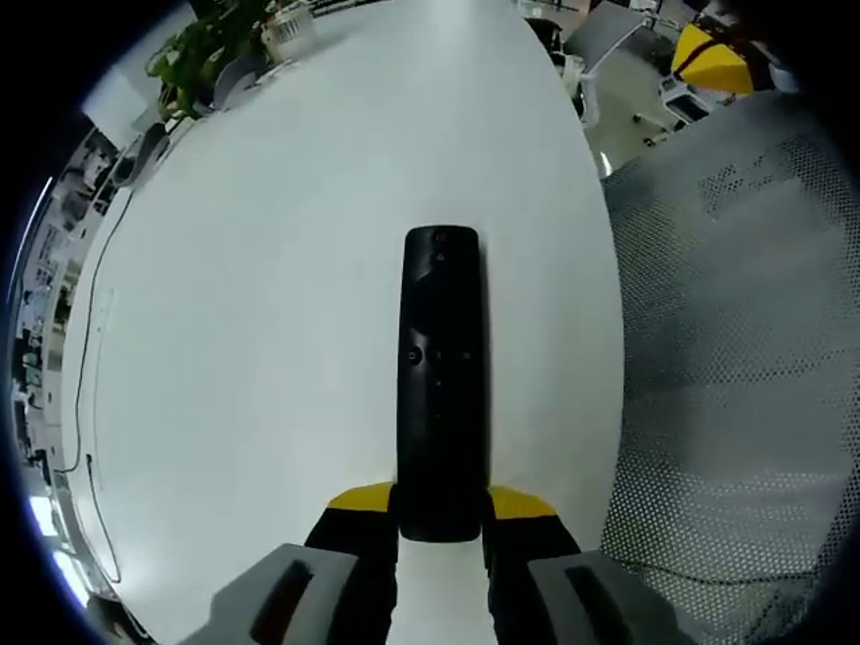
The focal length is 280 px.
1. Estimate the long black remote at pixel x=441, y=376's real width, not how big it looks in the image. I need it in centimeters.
3.8
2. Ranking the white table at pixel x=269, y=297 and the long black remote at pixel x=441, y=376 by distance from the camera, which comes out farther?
white table
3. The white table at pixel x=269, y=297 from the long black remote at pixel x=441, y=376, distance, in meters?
0.119
